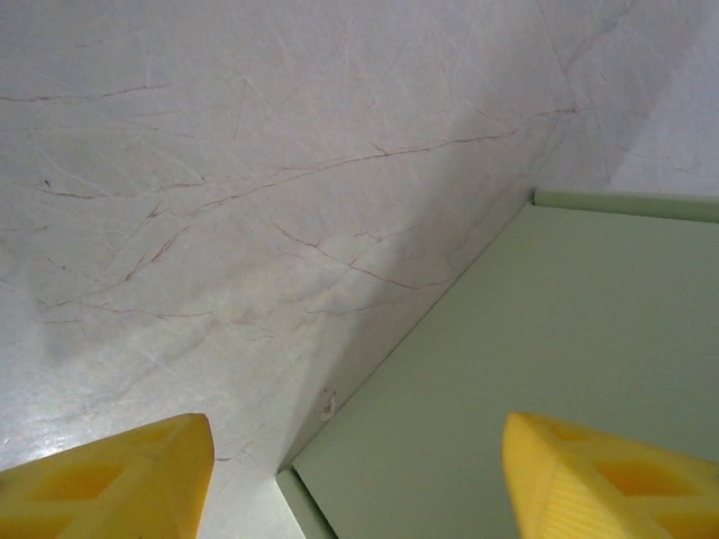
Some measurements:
In this photo, of the surface at column 591, row 231 and the surface at column 264, row 109, the more distant one is the surface at column 591, row 231.
The surface at column 500, row 288 appears at a camera distance of 16.1 cm.
Between the surface at column 74, row 365 and the surface at column 500, row 288, the distance is 13.7 cm.
The Euclidean distance from the surface at column 452, row 197 to the surface at column 227, row 263 measures 8.6 cm.
The estimated distance from the surface at column 264, row 109 to the surface at column 551, row 383 is 11.4 cm.
The distance between the lens and the surface at column 452, row 197 is 16.6 cm.
Looking through the camera, the surface at column 227, row 263 is about 13.2 cm away.
The camera is separated from the surface at column 74, row 365 by 11.8 cm.
